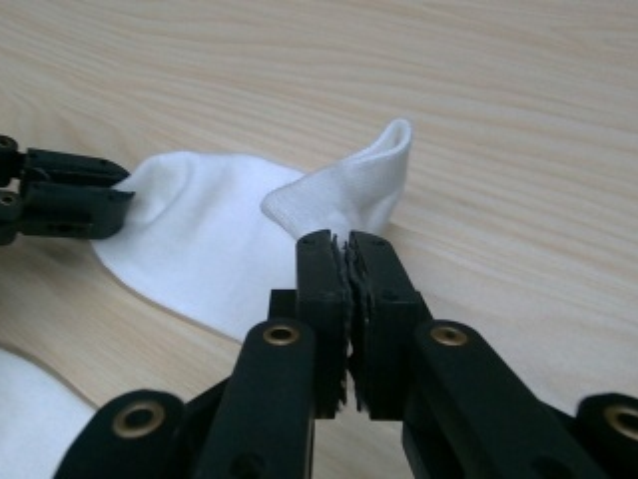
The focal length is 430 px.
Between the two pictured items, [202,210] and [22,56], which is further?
[22,56]

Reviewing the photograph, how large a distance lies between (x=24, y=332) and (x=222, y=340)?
0.274 feet

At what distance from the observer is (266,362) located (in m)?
0.063

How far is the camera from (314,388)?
6.4 cm

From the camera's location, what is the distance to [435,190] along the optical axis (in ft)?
0.625

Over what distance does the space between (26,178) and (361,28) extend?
195 mm

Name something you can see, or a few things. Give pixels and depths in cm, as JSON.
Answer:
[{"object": "cuff", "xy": [359, 184], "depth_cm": 13.9}]

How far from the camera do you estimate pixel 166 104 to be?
9.27 inches

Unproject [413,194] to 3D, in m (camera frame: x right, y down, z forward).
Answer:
(0.041, -0.020, 0.190)

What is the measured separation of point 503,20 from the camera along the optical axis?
0.249 m

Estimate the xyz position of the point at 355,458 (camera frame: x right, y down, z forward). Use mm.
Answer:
(12, 70, 138)

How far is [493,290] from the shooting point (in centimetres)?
16.4

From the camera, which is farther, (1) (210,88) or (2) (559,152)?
(1) (210,88)

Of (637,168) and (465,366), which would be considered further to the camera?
(637,168)

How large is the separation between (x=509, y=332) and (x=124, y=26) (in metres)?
0.291

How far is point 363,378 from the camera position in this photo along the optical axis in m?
0.078

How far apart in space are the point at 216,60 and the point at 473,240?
7.02 inches

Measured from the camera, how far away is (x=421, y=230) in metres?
0.180
